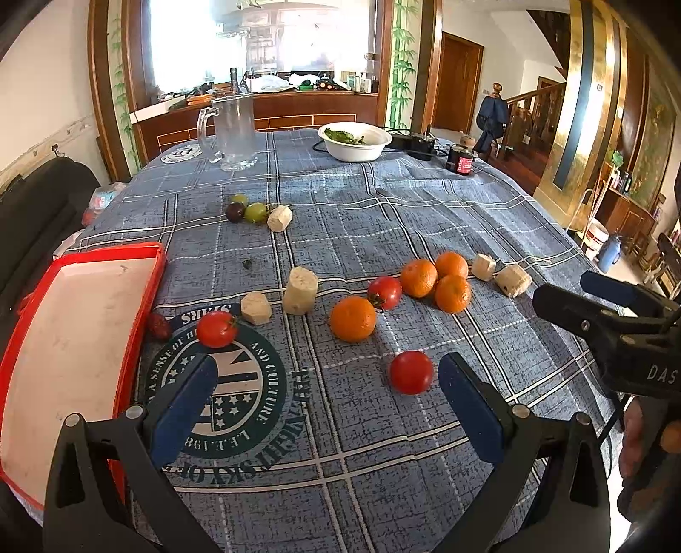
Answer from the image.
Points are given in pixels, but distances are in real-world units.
distance from the spot at pixel (511, 133) to the spot at pixel (161, 332) - 392.3 cm.
red tray (x, y) - (144, 297)
camera proximity the spot at pixel (269, 478) vs the small dark red fruit @ (159, 326) - The spot at pixel (269, 478).
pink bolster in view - No.
range the spot at pixel (291, 55) to the spot at pixel (415, 235) - 126.4 cm.
